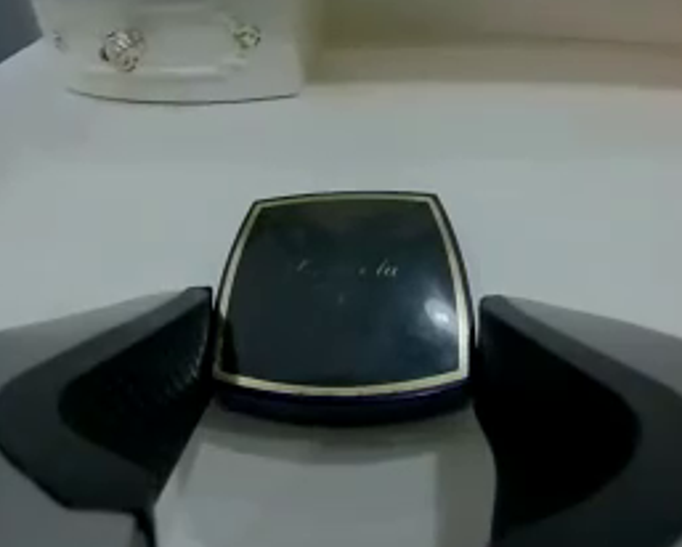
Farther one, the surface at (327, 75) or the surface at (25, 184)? the surface at (327, 75)
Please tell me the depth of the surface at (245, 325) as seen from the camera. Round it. 11 cm
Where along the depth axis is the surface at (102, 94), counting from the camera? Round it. 21 cm
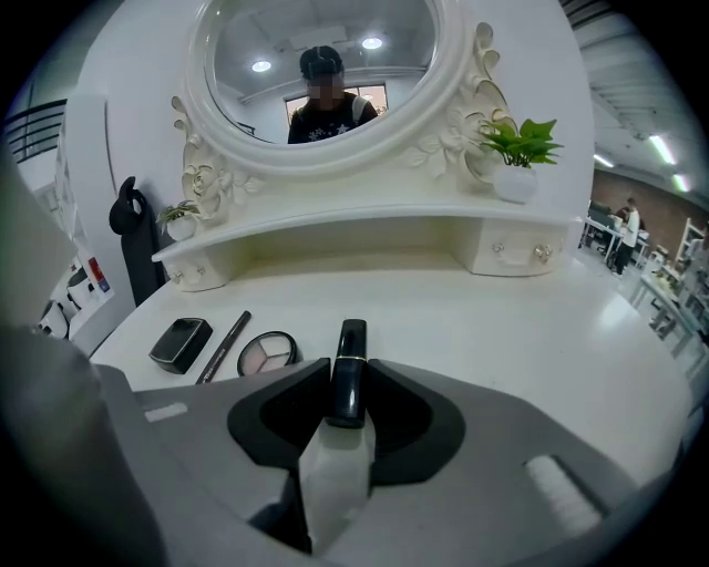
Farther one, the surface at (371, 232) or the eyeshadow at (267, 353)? the surface at (371, 232)
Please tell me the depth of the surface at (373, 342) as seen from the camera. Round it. 13 cm
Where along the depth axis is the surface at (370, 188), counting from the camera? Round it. 25 cm
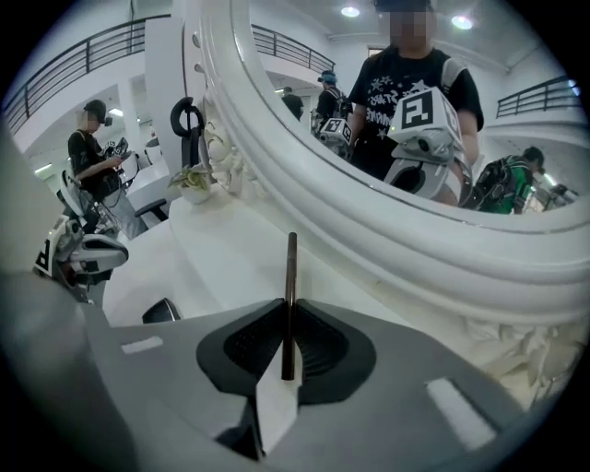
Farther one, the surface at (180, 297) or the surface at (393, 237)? the surface at (180, 297)
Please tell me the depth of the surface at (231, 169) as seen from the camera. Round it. 21 cm
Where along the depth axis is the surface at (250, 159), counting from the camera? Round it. 14 cm
